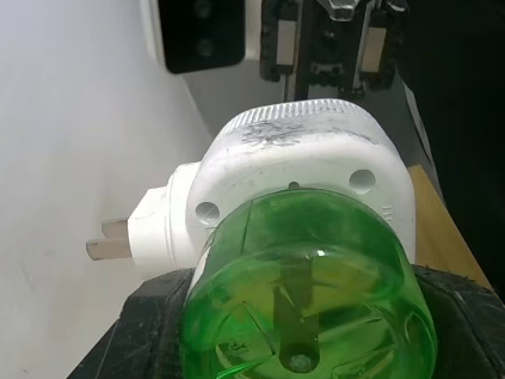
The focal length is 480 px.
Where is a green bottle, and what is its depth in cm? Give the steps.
Pixel: (310, 338)
Edge pixels: (183, 318), (430, 318)
Span in pixels = 430 − 183 = 247 px
Actual span ≈ 3.9 cm
Distance = focal length × actual span / span in pixels = 480 × 3.9 / 247 = 7.6 cm
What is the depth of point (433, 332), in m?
0.07
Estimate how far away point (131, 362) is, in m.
0.07
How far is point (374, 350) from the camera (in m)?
0.08
